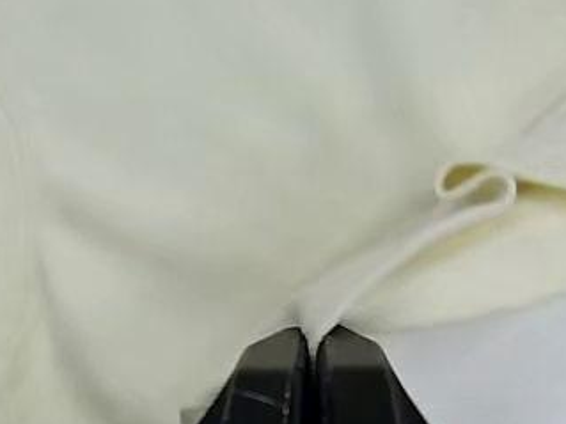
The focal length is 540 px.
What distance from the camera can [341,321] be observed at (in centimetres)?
9.2

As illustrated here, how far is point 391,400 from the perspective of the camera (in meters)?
0.067

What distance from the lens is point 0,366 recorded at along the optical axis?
0.182 metres

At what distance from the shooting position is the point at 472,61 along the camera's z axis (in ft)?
0.487

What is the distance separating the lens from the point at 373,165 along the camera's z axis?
0.496ft

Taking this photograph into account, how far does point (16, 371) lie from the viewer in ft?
0.595

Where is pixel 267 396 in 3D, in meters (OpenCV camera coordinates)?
(-0.002, 0.024, 0.068)

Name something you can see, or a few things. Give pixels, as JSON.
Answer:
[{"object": "T-shirt", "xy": [284, 64]}]

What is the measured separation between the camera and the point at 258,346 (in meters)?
0.083

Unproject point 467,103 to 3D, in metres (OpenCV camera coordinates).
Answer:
(0.048, -0.027, 0.143)

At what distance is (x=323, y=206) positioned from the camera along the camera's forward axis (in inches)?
6.10
